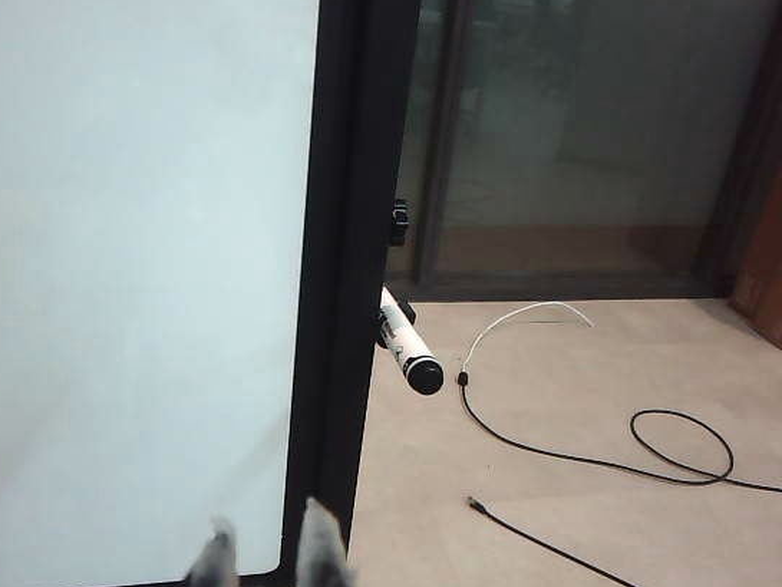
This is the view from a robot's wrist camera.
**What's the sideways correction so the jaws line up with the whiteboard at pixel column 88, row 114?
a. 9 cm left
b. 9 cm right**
a

